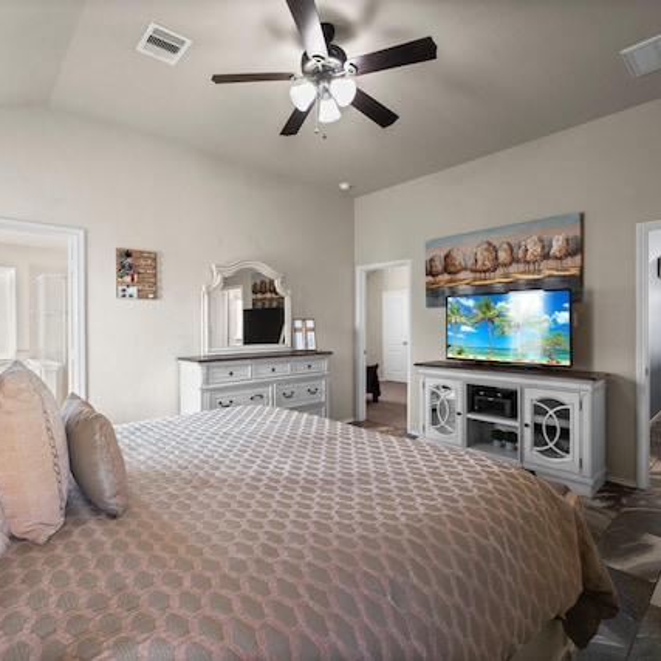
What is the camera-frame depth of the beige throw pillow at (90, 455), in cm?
122.9
